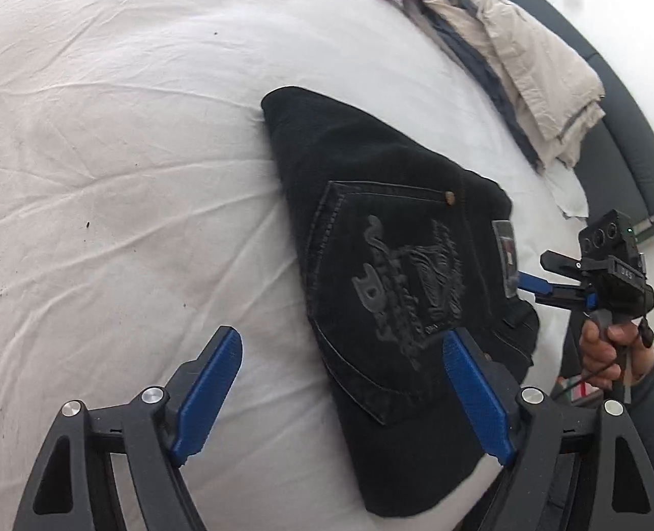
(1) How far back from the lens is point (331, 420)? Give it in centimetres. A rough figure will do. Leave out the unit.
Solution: 14
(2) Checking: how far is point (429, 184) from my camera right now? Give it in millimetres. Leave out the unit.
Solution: 203
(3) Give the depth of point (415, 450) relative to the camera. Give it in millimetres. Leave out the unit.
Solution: 148
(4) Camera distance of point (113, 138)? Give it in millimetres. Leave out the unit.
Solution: 126
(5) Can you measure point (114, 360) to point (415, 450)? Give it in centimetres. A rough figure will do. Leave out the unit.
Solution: 15
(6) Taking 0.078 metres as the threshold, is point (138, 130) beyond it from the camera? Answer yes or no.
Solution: Yes
